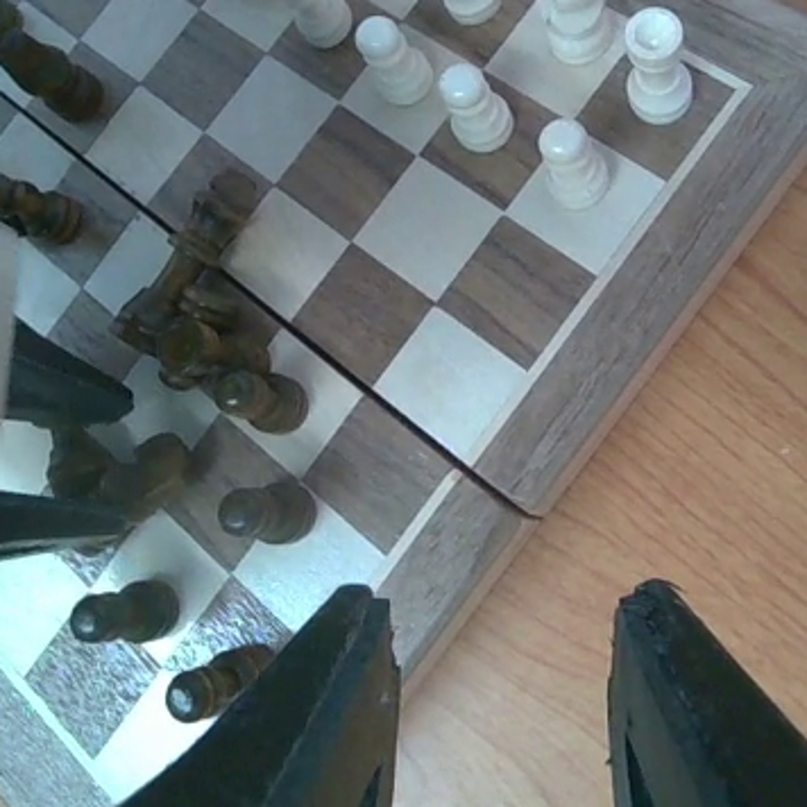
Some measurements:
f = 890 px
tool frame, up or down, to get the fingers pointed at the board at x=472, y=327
You'd move down.
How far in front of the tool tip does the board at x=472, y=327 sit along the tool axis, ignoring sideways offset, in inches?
Around 5.2 inches to go.
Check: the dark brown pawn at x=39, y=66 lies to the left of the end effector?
Yes.
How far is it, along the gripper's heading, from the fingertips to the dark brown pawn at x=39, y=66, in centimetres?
Around 18.4 centimetres forward.
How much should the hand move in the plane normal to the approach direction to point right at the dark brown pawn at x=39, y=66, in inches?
Shift 5.2 inches left and 1.1 inches up.
